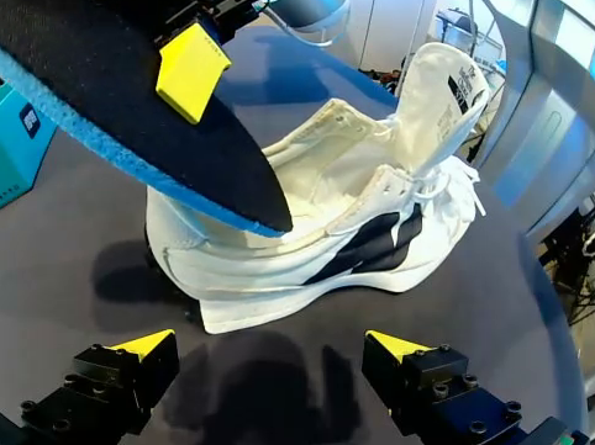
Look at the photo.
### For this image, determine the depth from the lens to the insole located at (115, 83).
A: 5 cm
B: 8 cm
A

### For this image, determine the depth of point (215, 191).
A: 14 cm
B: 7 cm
B

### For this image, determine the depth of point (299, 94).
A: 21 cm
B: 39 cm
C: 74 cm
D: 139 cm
B

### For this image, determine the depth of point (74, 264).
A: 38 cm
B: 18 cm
B

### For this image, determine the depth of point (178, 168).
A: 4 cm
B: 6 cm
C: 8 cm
B

